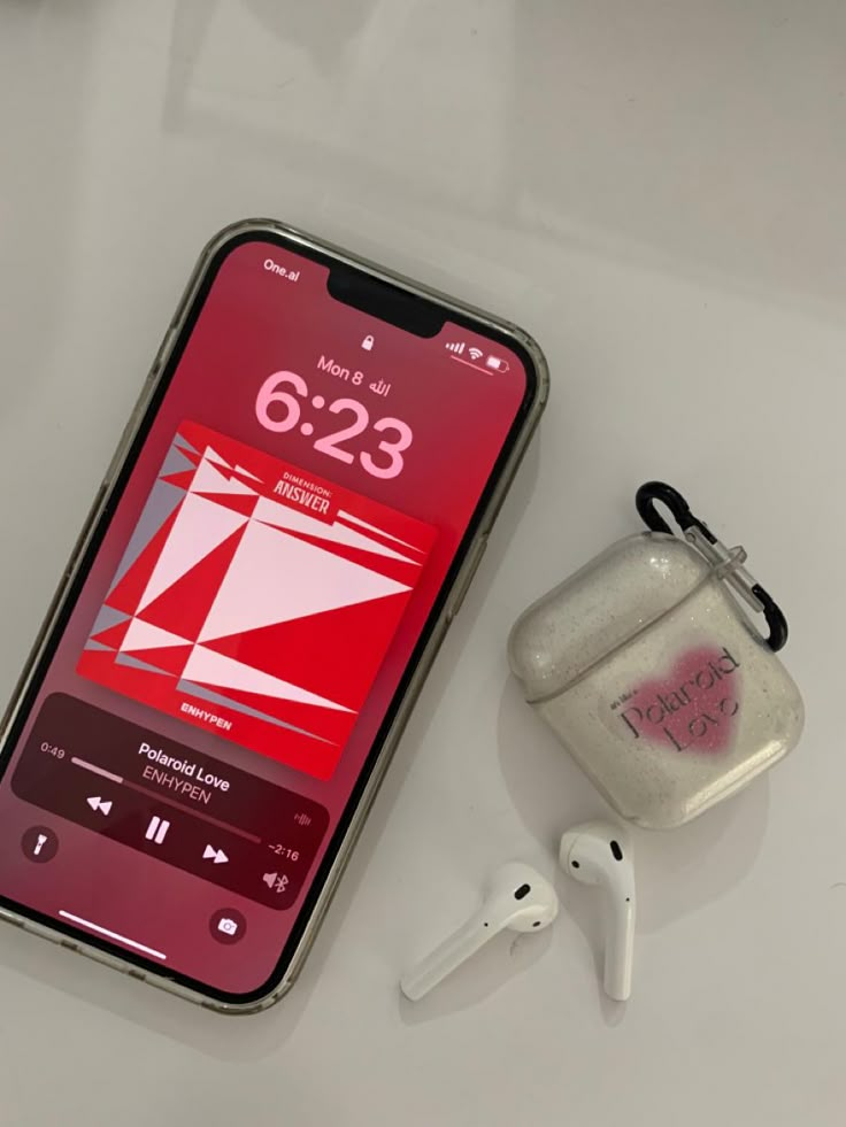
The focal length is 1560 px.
How far away does the airpod earbud near (617, 893) sit from the point where this was shot?
1: 0.36 m
2: 0.16 m
3: 0.24 m

1

distance from camera to the black carabiner clip?
1: 0.12 m
2: 0.07 m
3: 0.21 m
4: 0.35 m

4

Give the 3D distance separating the airpod earbud near (617, 893) and the black carabiner clip near (717, 553).
1: 0.03 m
2: 0.05 m
3: 0.08 m
4: 0.14 m

3

